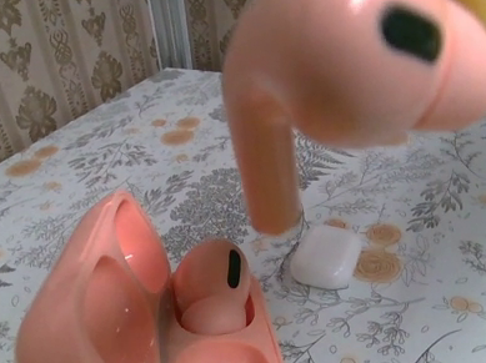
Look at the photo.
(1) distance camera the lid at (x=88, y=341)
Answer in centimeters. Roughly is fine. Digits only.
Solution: 6
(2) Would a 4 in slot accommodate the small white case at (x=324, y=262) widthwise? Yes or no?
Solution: Yes.
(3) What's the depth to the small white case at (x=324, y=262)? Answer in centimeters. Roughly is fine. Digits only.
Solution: 35
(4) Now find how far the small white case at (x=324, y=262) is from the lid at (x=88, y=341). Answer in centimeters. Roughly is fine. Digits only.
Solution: 31
